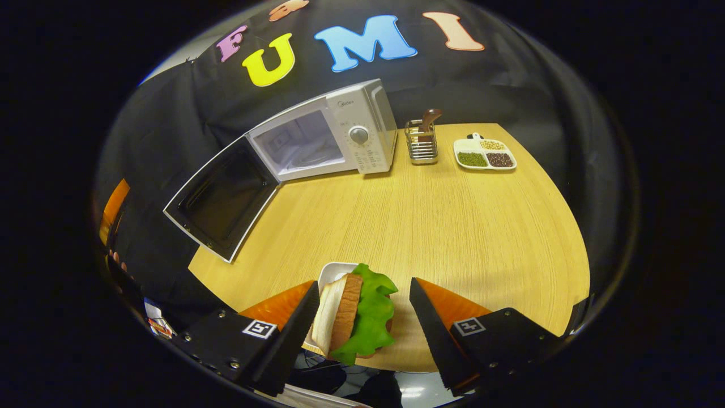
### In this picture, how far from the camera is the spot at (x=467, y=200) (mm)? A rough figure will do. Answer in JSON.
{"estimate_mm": 310}

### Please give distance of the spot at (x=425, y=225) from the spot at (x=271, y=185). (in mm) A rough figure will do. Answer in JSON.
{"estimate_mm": 504}

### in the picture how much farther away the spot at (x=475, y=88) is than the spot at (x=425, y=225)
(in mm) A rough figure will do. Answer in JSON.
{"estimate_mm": 126}

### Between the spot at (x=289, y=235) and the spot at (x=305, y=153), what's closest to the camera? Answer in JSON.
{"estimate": "spot at (x=289, y=235)"}

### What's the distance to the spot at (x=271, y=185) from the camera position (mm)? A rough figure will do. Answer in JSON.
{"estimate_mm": 552}

